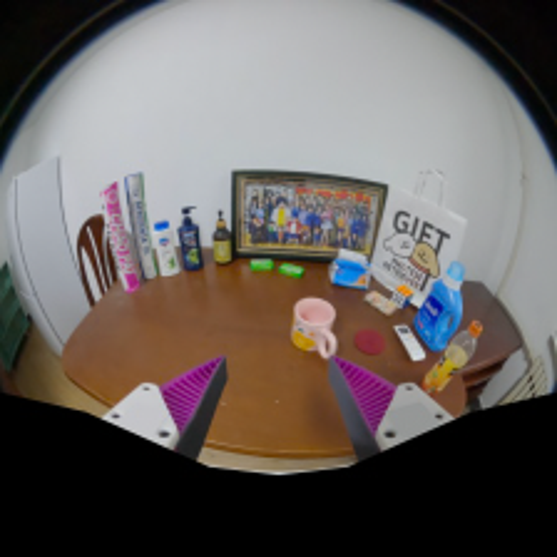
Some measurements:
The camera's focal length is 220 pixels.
Checking: how far is the pink cup from my camera right now? Round it.
Answer: I'd estimate 0.55 m.
In the real world, how long is the pink cup? Round it.
Answer: Around 0.12 m, longest side.
How far back from the lens is the round dark-red coaster? Round it.
Answer: Around 0.53 m.
